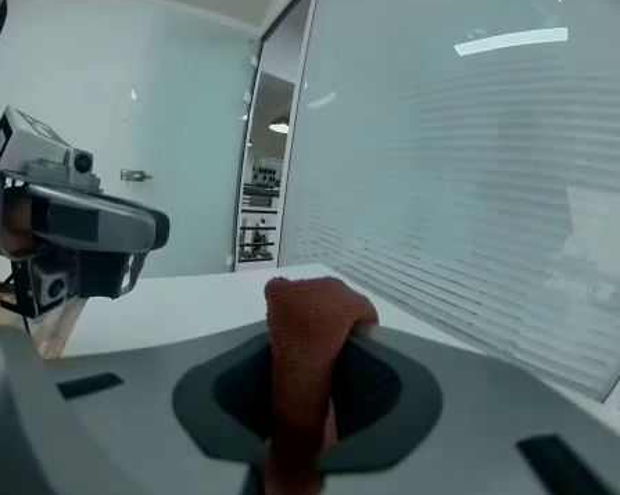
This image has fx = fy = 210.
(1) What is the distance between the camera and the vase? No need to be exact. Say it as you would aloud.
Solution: not found
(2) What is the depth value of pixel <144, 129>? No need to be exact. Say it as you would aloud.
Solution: one hundred twelve centimetres
